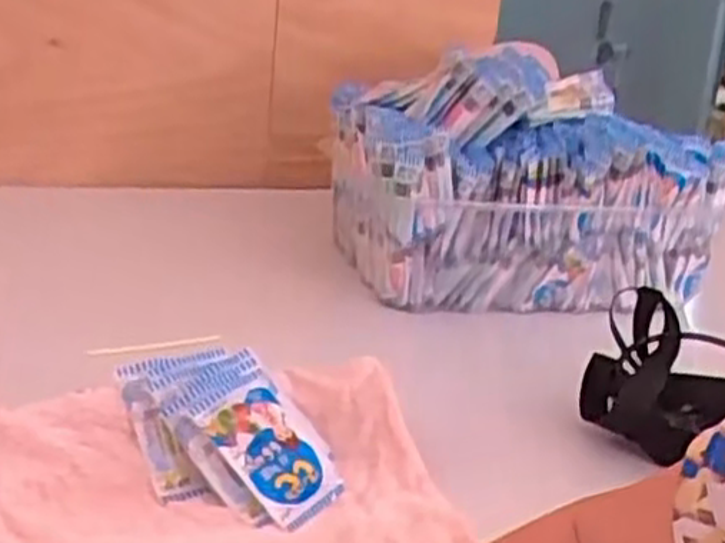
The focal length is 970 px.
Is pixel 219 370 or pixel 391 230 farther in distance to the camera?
pixel 391 230

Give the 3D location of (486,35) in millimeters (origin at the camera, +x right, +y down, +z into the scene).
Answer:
(271, -515, 2102)

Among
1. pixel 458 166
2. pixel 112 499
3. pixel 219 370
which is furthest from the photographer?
pixel 458 166

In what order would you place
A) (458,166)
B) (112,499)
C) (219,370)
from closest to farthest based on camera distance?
(112,499)
(219,370)
(458,166)

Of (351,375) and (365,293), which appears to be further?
(365,293)

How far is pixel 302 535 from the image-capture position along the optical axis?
0.600 metres

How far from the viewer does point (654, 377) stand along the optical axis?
728 millimetres

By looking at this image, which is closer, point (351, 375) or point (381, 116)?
point (351, 375)

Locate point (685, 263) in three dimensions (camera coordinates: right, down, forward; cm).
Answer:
(35.7, -0.9, 105.9)

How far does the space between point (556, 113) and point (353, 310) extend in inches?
11.90

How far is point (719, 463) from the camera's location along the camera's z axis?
0.312m

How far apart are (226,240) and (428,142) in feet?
1.520

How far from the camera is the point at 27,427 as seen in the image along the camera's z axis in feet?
2.033

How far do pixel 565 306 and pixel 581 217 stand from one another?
114mm

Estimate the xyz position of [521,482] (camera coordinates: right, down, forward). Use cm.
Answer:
(13.0, 17.2, 78.9)

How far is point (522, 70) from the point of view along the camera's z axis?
101.1cm

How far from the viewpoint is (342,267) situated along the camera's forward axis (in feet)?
3.857

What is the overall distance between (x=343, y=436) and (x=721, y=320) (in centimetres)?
122.2

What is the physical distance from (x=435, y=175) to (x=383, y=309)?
0.164 m

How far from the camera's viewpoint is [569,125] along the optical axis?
1.021 meters

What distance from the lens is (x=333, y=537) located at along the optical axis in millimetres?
596

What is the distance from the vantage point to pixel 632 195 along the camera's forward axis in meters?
0.998

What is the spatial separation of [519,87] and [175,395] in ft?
1.740
